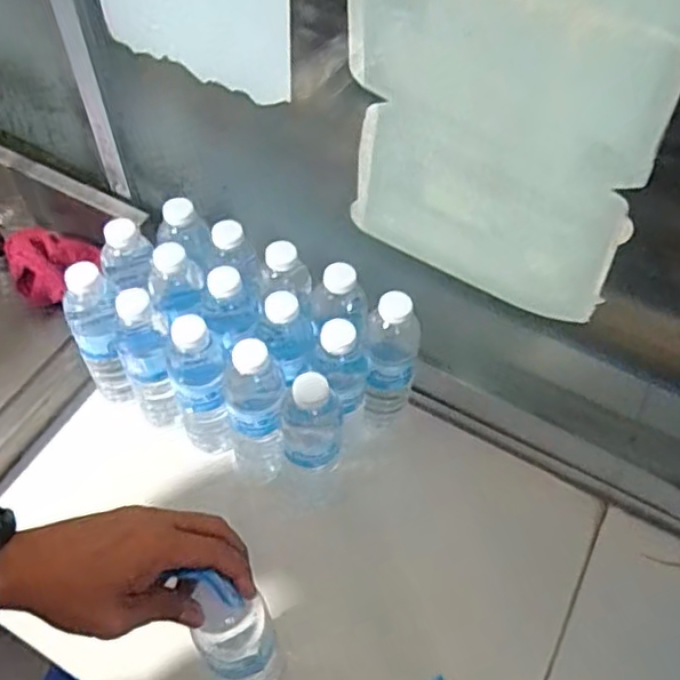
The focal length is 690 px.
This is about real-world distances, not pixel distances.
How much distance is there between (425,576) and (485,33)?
1.658 feet

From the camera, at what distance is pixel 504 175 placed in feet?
1.71

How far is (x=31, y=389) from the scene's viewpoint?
2.419 feet

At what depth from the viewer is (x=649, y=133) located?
0.45 m

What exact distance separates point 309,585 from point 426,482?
0.17 m

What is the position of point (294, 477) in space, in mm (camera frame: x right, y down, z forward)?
(-49, 148, 744)

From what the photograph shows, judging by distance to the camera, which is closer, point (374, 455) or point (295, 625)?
point (295, 625)

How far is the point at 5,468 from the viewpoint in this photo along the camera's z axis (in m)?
0.72

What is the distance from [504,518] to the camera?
741mm

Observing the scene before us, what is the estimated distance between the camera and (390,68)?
1.691 feet

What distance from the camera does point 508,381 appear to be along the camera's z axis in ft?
2.60

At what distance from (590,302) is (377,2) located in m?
0.29

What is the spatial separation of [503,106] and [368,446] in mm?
401

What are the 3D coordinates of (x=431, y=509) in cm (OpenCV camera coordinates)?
(9.8, 18.2, 74.2)

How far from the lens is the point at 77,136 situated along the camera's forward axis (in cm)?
84.5

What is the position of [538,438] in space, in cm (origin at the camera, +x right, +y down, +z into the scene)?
(21.6, 10.7, 75.1)

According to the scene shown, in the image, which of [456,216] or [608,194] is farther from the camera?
[456,216]

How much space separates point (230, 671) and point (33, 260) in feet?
1.66

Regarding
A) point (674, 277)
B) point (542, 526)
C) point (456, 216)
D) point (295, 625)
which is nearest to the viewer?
point (456, 216)

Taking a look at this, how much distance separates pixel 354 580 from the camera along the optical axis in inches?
27.24

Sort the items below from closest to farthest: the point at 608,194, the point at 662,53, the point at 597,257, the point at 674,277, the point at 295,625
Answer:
1. the point at 662,53
2. the point at 608,194
3. the point at 597,257
4. the point at 295,625
5. the point at 674,277

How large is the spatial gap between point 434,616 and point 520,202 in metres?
0.41

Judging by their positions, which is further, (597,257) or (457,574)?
(457,574)
